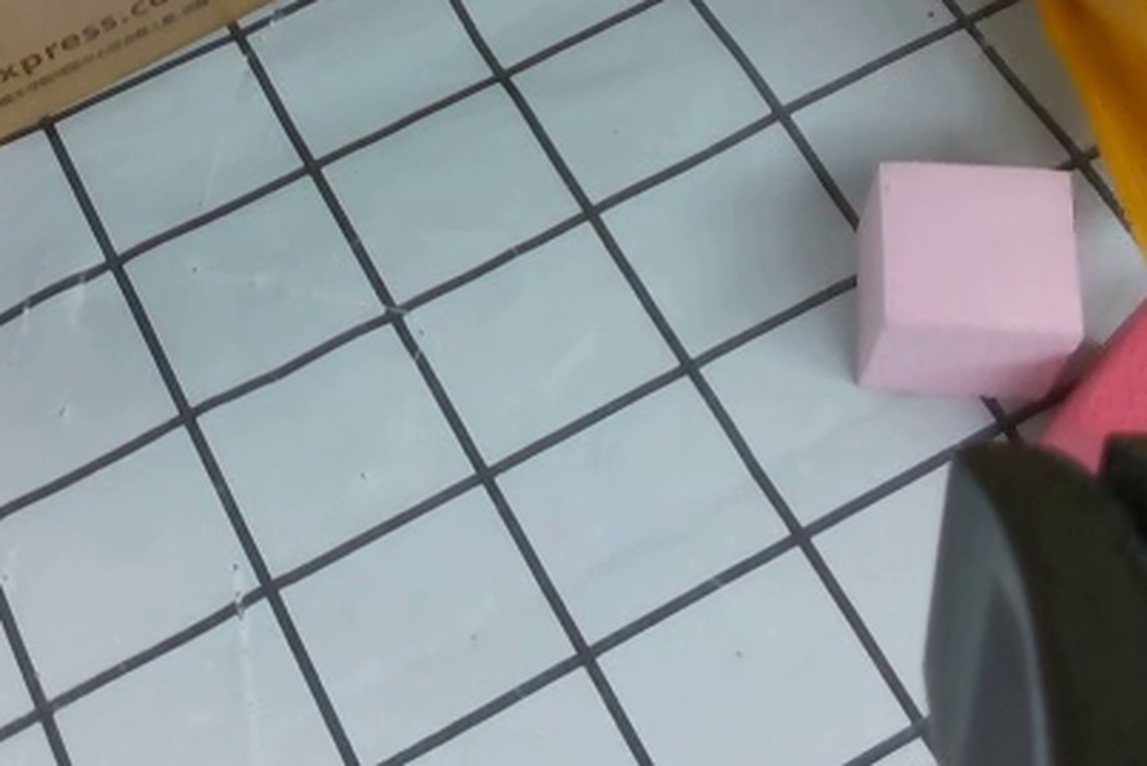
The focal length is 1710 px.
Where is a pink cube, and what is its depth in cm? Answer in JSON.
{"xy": [966, 271], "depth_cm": 33.4}
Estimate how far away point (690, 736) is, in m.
0.329
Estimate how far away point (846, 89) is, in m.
0.394
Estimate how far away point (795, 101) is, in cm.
39.4
